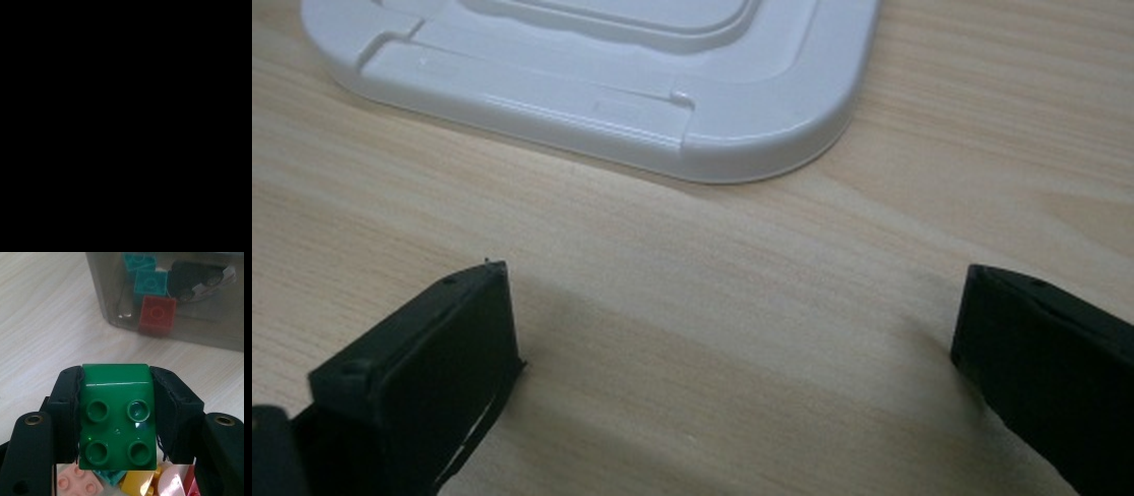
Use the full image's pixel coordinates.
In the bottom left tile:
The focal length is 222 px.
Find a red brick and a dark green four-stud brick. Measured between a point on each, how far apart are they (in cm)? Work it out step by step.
Red brick: pixel (156, 314), depth ≈ 19.1 cm
Dark green four-stud brick: pixel (115, 416), depth ≈ 9.4 cm
Offset across the image ≈ 8.3 cm
Depth offset = 19.1 − 9.4 = 9.7 cm
Distance = √(offset across the image² + depth offset²) = √(8.3² + 9.7²) = 12.8 cm
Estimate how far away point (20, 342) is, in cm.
25.0
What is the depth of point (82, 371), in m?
0.10
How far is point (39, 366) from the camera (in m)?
0.24
